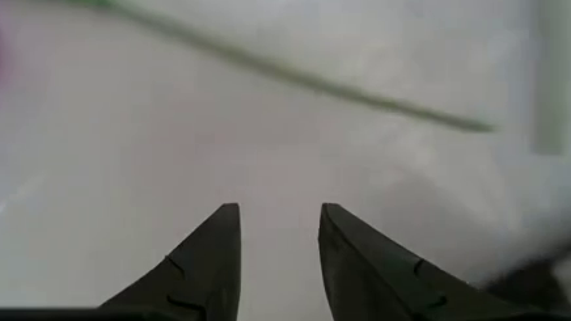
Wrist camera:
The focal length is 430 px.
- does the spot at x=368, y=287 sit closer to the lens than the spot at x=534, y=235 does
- Yes.
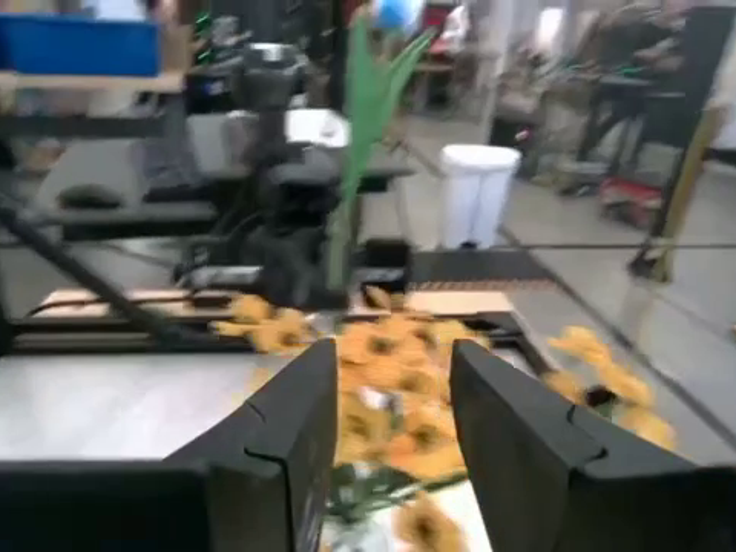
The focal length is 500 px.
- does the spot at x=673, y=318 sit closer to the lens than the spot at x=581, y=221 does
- Yes.
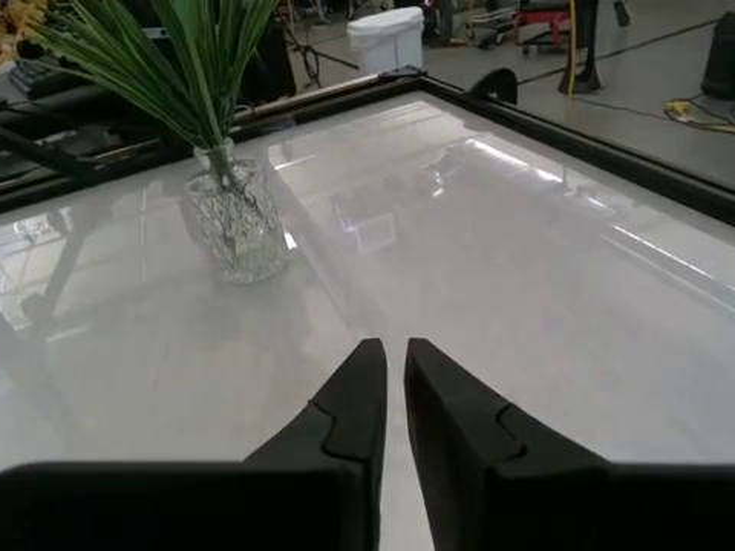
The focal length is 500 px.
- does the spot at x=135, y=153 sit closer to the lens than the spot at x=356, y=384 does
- No.
